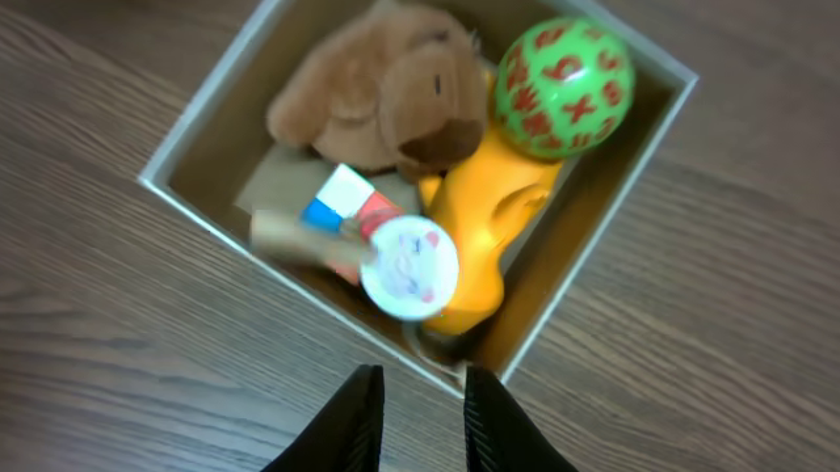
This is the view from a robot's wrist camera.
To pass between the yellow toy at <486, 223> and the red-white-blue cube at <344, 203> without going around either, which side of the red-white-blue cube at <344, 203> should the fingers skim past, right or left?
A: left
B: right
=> B
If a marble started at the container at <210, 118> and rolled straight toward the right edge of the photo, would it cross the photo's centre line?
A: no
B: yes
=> B
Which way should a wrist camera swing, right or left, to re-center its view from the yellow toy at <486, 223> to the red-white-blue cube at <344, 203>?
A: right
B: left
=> B
